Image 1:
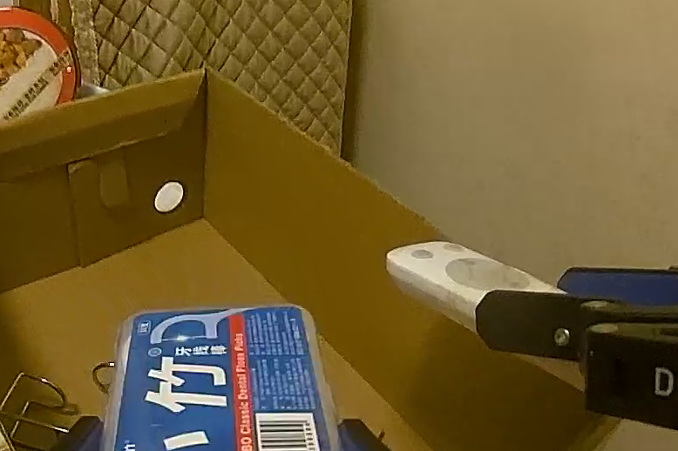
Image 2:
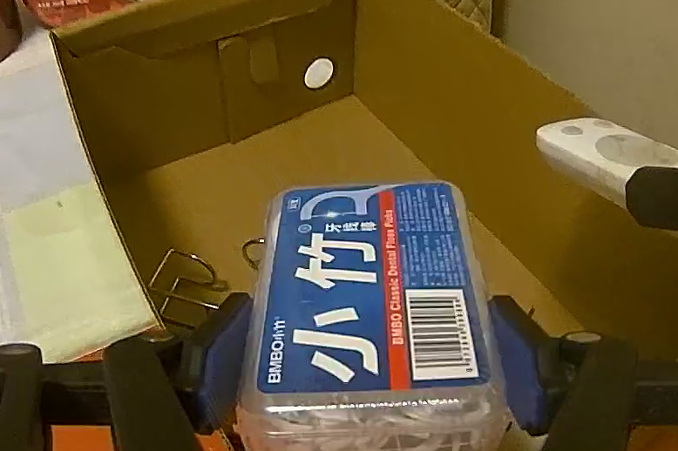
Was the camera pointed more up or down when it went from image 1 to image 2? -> down
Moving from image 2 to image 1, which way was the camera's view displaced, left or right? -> right
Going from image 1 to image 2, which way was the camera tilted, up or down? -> down
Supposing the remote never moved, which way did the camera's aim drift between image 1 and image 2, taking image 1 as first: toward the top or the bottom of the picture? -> the bottom
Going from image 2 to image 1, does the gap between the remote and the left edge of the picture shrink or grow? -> shrink
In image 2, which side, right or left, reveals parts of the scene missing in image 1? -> left
